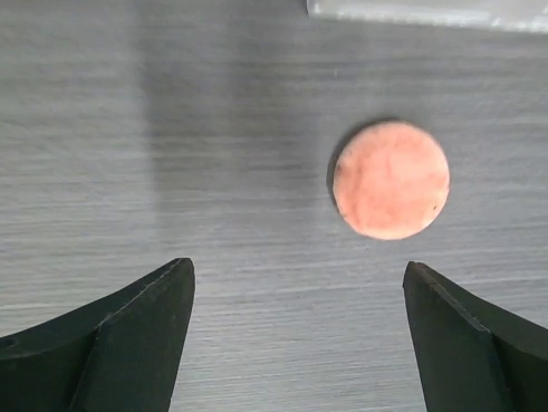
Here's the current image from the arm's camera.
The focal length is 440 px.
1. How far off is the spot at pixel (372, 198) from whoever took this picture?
21.0cm
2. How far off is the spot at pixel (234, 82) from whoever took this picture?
20.6cm
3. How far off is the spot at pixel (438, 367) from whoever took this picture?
10.8cm
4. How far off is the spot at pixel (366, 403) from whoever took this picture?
25.8cm
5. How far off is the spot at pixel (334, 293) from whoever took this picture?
23.7cm
